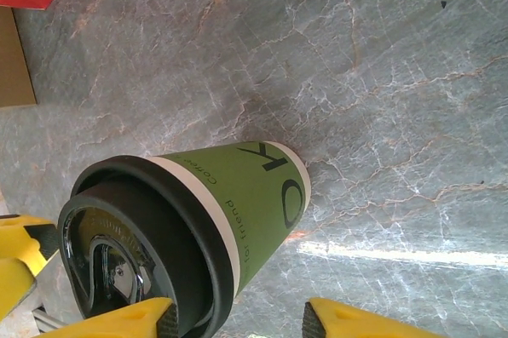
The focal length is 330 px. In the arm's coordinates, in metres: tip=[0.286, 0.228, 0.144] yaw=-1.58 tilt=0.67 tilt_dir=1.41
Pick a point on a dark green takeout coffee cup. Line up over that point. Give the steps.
Dark green takeout coffee cup: at (182, 226)
Spot straight below the gripper: (379, 187)
Error right in the picture ≈ -0.036 m
Error up in the picture ≈ 0.011 m, after correcting for the viewing angle (in raw pixels, the point is below the landing spot)
Picture right, in the arm's axes = (cos(yaw), sin(yaw)) = (cos(-1.58), sin(-1.58)) = (-0.009, -1.000)
Picture up, in the arm's axes = (-sin(yaw), cos(yaw)) = (1.000, -0.009)
Move = error right · picture right + error up · picture up = -0.036 · (-0.009, -1.000) + 0.011 · (1.000, -0.009) = (0.011, 0.036) m
Goal = tip + move = (0.286, 0.228) + (0.011, 0.036) = (0.297, 0.264) m
Length of the move = √(0.011² + 0.036²) = 0.038 m
Lined up before the move (within 0.02 m)? 0.038 ≥ 0.02, so no
